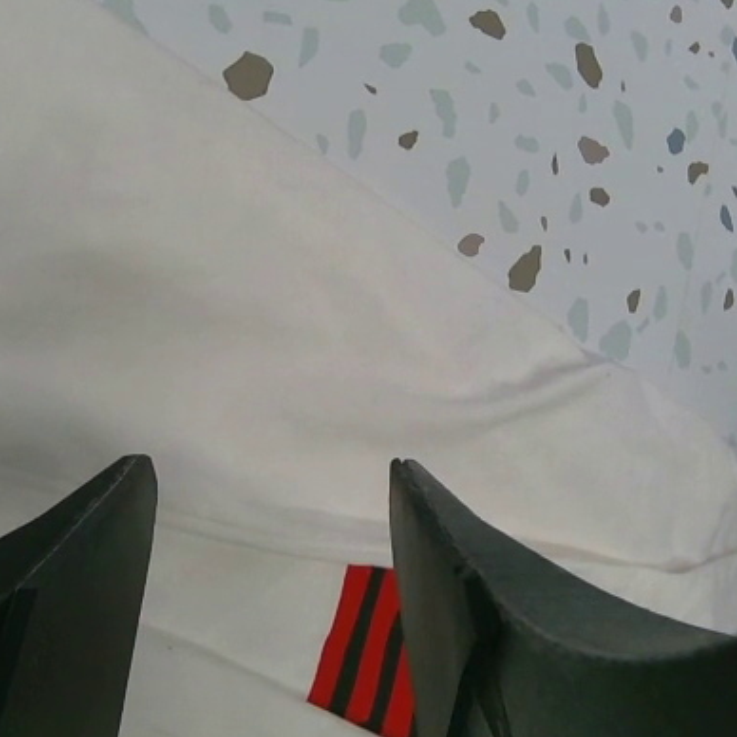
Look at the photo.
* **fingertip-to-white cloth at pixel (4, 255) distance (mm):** 104
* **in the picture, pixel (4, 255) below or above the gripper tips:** above
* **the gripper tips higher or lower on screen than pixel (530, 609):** higher
